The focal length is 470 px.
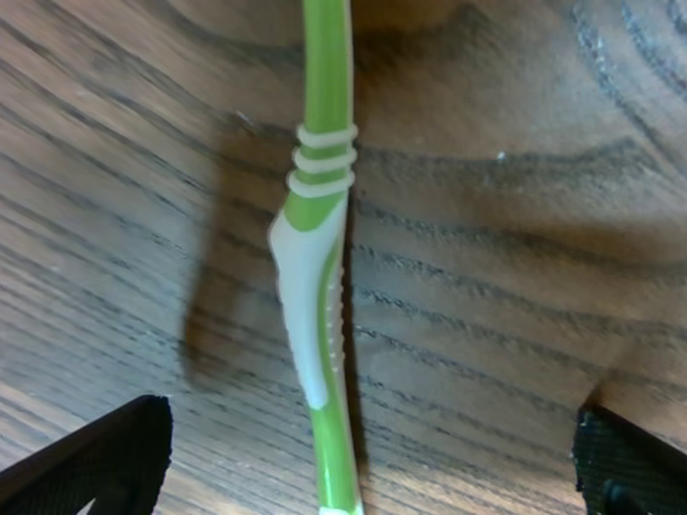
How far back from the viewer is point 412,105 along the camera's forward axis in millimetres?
74

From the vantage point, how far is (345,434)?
0.105 metres

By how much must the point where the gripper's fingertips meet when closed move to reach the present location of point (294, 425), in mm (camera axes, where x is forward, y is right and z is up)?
(19, -17, -7)

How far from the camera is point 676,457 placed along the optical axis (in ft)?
0.221

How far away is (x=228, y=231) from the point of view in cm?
9.0

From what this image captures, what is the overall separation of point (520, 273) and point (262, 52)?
5.9cm

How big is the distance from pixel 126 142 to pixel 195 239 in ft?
0.069

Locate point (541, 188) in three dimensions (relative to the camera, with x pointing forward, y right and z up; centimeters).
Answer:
(7.7, 3.4, 1.2)

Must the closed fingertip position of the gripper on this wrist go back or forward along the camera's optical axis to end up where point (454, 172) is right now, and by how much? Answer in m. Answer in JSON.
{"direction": "back", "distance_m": 0.017}

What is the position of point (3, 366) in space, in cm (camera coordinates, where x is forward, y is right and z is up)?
(12.0, -8.4, -2.7)

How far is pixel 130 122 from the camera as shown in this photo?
83 mm

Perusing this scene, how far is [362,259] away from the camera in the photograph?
89 mm

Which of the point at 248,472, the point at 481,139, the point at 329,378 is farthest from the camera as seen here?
the point at 248,472

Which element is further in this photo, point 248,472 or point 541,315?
point 248,472

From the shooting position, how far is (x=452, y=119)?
0.241ft

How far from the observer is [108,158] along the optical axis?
3.41 inches

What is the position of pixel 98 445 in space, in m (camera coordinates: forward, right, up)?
(0.073, -0.038, -0.029)

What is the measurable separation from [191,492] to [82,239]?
8.1 centimetres

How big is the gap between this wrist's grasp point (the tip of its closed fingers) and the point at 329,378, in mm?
12

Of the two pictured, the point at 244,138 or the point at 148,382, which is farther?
the point at 148,382

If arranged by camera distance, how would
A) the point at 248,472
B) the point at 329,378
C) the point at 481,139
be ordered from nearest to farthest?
the point at 481,139
the point at 329,378
the point at 248,472

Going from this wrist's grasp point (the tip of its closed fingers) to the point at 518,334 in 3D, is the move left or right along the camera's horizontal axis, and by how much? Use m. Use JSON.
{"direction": "right", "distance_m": 0.030}

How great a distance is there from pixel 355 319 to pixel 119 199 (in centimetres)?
5.1

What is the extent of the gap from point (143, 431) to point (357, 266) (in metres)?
0.050

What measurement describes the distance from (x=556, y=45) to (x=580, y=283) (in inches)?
1.67

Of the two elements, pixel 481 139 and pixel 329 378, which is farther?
pixel 329 378

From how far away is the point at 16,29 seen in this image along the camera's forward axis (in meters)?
0.078
